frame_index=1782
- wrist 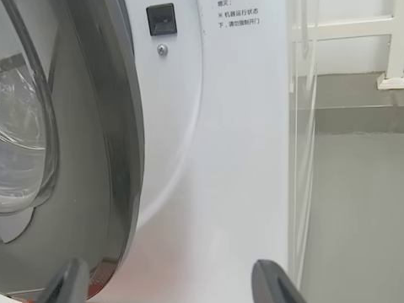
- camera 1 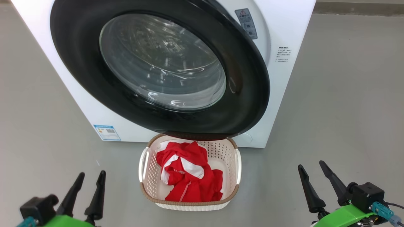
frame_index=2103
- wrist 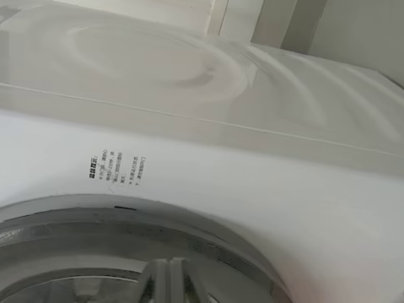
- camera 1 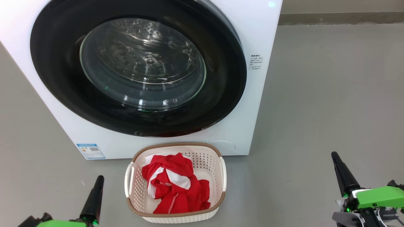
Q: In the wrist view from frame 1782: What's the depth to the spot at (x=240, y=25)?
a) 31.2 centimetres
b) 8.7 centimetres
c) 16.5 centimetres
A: a)
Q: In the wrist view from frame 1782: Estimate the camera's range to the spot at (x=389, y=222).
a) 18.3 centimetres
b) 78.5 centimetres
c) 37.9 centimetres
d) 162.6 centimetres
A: b)
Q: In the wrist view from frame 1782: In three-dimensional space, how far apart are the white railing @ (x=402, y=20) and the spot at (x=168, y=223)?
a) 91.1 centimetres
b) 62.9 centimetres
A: a)
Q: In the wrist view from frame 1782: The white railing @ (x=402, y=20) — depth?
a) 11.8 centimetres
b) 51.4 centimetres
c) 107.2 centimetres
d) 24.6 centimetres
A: c)
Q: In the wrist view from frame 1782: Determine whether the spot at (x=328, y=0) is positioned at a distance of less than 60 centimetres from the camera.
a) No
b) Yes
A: a)
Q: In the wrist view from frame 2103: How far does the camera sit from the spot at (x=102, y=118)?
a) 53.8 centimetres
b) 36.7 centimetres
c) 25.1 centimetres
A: b)
